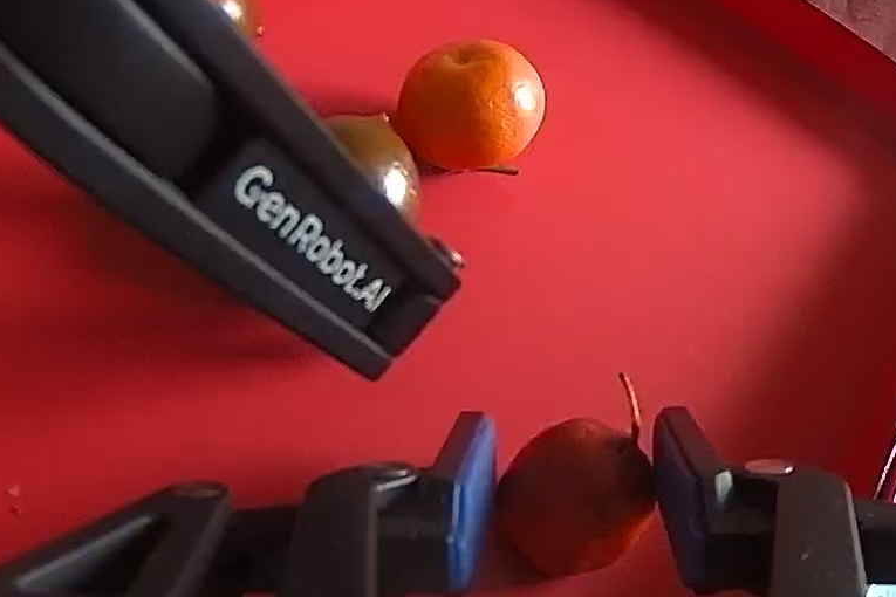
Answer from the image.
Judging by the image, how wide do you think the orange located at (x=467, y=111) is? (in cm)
4.1 cm
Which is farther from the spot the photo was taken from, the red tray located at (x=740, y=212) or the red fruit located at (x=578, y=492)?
The red tray
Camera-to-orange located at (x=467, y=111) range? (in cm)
22.3 cm
